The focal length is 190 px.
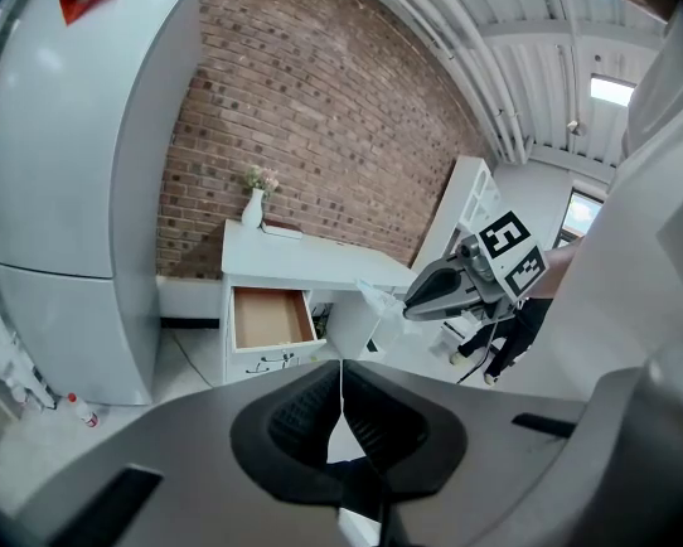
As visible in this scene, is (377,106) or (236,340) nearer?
(236,340)

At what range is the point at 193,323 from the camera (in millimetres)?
1187

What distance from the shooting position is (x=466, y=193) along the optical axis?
5.482 feet

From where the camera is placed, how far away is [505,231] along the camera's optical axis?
18.5 cm

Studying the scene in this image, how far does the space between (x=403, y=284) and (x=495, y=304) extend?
0.93 meters

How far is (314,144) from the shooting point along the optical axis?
107.8 cm

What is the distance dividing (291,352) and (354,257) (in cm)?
76.4

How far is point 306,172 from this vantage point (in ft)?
3.78

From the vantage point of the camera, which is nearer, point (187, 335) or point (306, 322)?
point (306, 322)

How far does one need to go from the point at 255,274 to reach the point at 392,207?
57.64 inches

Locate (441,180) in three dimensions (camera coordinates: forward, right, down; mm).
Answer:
(1847, 1119, -1037)

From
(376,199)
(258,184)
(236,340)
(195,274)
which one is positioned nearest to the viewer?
(236,340)

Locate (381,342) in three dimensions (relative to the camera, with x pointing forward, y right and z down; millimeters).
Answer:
(1674, 363, 634)

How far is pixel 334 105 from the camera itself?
0.99 m

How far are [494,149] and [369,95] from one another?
8.036 ft

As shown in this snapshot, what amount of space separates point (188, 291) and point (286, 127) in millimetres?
1224

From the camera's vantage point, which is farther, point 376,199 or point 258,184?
point 376,199

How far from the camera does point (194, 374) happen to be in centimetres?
89.5

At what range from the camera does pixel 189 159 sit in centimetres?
76.5

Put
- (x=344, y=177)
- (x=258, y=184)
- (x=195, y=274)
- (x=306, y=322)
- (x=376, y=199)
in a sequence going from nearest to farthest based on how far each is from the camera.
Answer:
(x=306, y=322) < (x=258, y=184) < (x=195, y=274) < (x=344, y=177) < (x=376, y=199)

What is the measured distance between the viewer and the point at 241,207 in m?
1.04

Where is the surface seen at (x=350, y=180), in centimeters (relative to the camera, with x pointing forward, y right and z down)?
(134.0, 7.0, -69.8)

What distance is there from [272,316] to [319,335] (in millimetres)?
937
